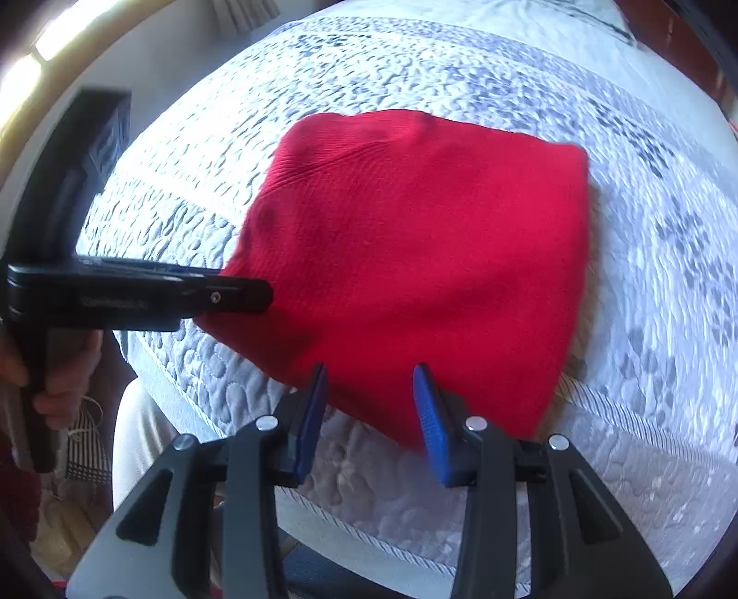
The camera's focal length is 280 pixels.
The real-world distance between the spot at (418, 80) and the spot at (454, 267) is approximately 320 millimetres.
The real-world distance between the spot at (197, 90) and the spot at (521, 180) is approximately 632 millimetres.
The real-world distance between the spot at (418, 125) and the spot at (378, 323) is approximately 182 millimetres.
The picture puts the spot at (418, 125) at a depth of 212 millimetres.
